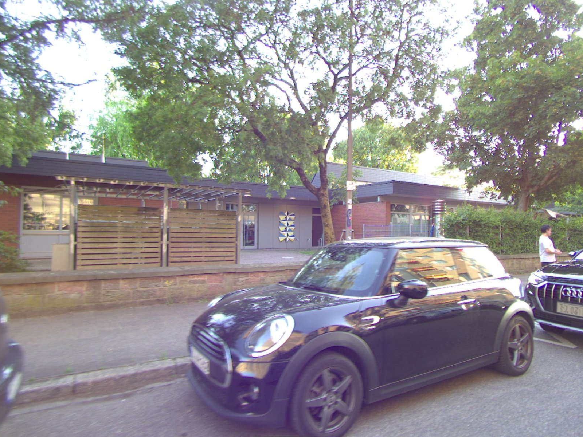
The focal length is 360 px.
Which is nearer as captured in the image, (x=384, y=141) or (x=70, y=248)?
(x=70, y=248)

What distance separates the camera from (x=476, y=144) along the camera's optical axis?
18200 millimetres

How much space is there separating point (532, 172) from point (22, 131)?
65.2ft

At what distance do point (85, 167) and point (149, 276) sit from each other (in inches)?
404

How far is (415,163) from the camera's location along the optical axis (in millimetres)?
69712

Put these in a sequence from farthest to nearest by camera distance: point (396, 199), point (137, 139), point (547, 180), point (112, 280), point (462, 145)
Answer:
1. point (396, 199)
2. point (462, 145)
3. point (547, 180)
4. point (137, 139)
5. point (112, 280)

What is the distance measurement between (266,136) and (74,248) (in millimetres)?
4844

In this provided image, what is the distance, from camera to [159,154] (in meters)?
8.62

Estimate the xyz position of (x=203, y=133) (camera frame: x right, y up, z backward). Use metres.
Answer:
(-1.74, 1.63, -7.11)

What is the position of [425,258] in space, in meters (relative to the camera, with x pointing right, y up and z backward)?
(1.44, -0.42, -3.89)

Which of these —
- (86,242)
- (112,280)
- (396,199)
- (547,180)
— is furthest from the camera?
(396,199)

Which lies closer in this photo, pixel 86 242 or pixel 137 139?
pixel 86 242

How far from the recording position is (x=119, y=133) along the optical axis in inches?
1381

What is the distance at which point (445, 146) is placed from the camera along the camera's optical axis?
71.2 feet

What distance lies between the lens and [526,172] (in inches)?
637

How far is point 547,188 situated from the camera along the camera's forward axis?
765 inches

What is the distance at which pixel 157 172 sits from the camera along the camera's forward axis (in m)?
15.7

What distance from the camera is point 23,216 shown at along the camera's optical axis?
51.3 ft

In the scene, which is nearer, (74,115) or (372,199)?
(74,115)

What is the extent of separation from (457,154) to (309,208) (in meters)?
9.77

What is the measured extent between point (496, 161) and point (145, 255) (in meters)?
15.3

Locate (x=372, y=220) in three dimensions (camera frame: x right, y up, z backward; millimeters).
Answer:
(4588, -84, -20531)

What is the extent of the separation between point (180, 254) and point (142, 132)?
3.88 metres
